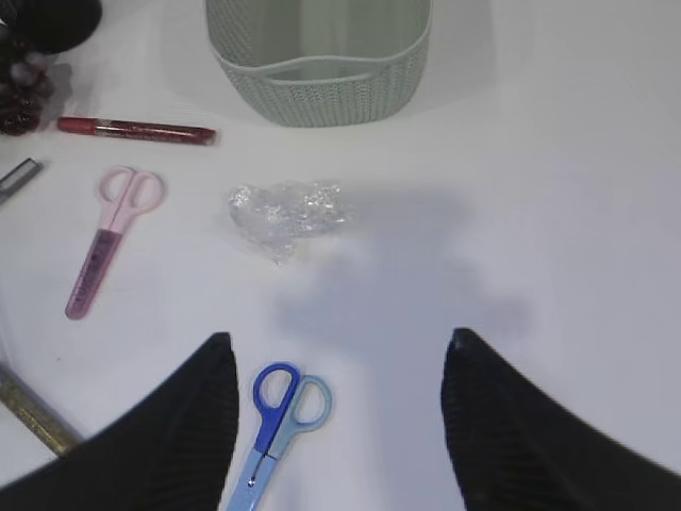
Tell me whether point x=296, y=33 is closer to the camera than point x=229, y=410. True or false?
Answer:
False
From this vantage point, how far off is point x=516, y=263? Measure in millimetres. Tell me briefly.
Answer:
The depth is 367mm.
Measure point x=617, y=43 to point x=233, y=163, straight line. Measure in millimetres. Tell me briefly.
Answer:
Roughly 323mm in a straight line.
How far does point x=593, y=142 lie from the point of view of this shot? Measure in millimetres. Tell me briefly.
Answer:
It's roughly 395mm from the lens.
What is the distance between point x=593, y=142 and point x=296, y=33, measured point to point? Measure in millimetres. Tell me briefly.
Answer:
That's roughly 258mm.
Report the point-to-point distance between point x=229, y=410 and point x=418, y=85. Measure in millimetres. Tell me briefly.
Answer:
I get 364mm.
